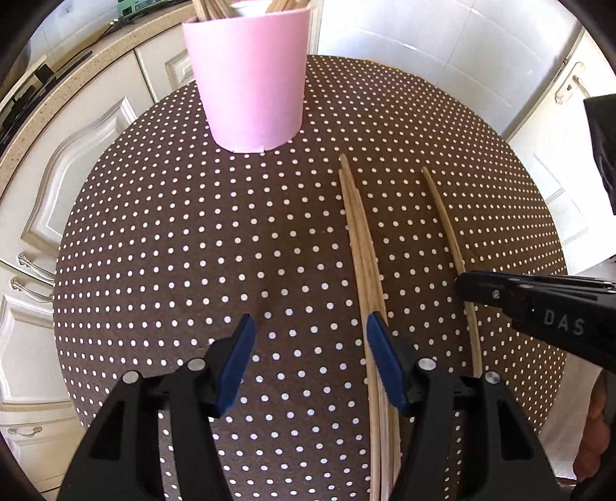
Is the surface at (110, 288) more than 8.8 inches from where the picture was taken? no
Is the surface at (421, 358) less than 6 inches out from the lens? yes
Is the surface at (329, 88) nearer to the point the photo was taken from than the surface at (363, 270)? no
